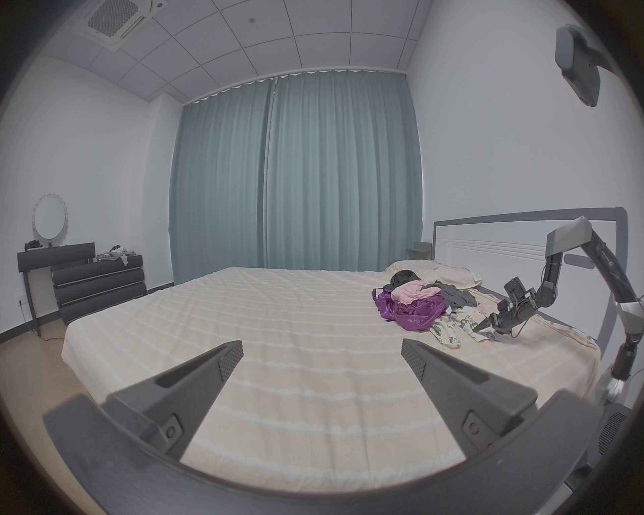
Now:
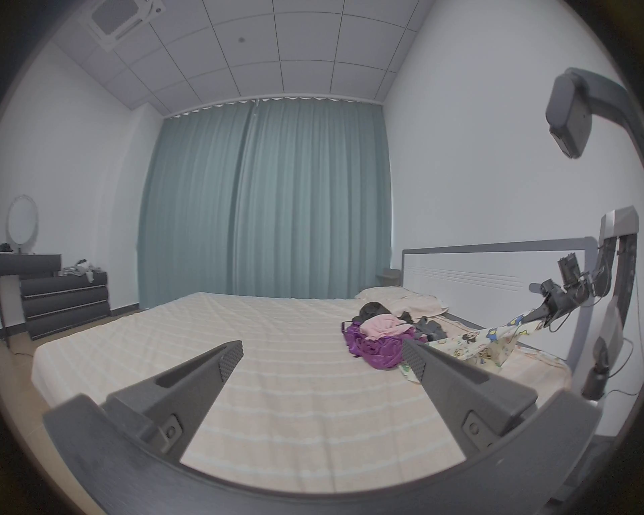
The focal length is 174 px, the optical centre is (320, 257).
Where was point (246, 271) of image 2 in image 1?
[276, 246]
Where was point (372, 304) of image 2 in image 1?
[403, 272]
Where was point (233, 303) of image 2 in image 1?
[265, 275]
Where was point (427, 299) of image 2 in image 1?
[459, 271]
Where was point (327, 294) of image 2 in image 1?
[357, 266]
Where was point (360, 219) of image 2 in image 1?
[389, 191]
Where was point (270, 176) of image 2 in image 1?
[296, 151]
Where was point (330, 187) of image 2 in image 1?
[357, 159]
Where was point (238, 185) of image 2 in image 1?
[265, 163]
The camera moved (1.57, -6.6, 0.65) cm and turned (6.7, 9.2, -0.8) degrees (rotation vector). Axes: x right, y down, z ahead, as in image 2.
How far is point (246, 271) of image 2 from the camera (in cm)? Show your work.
Match in image 1: (276, 246)
Lens distortion: small
Corrected for the turn = (276, 246) rotated by (-6.7, -9.2, 0.8) degrees = (245, 266)
Shift in y = 266 - 271 = -5 px, too small to triangulate
Depth by eye ≈ 176.2 cm
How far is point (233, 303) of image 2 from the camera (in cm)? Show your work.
Match in image 1: (265, 275)
Lens distortion: too large to triangulate
Depth by eye ≈ 119.8 cm
